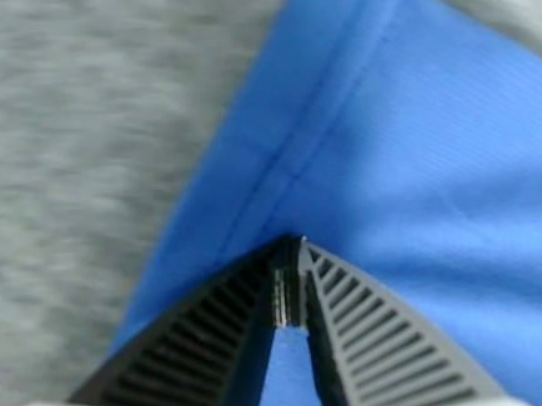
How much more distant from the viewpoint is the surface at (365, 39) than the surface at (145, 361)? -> approximately 0.024m
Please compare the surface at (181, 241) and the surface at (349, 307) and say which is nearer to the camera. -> the surface at (349, 307)
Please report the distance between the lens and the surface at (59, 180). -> approximately 0.129m
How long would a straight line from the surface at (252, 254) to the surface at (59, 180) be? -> approximately 0.046m
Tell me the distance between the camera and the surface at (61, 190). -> approximately 0.130m
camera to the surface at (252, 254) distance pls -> approximately 0.121m
